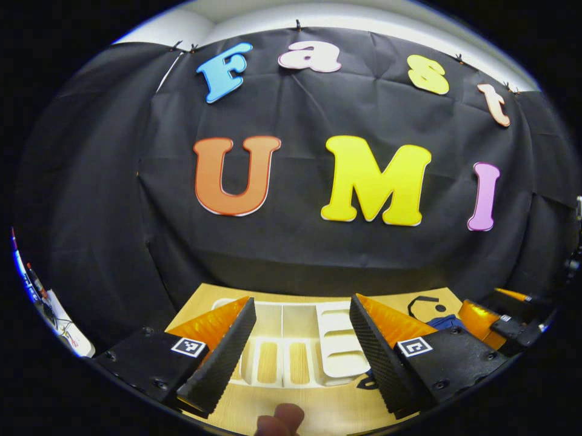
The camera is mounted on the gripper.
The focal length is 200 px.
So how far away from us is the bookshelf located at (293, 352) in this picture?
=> 38.1cm.
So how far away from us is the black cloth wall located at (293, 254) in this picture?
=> 59.6cm.
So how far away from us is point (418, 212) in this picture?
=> 50.7cm.
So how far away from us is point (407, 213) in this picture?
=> 51.1cm.
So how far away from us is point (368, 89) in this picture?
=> 44.3cm.
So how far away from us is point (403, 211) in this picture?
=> 51.1cm.
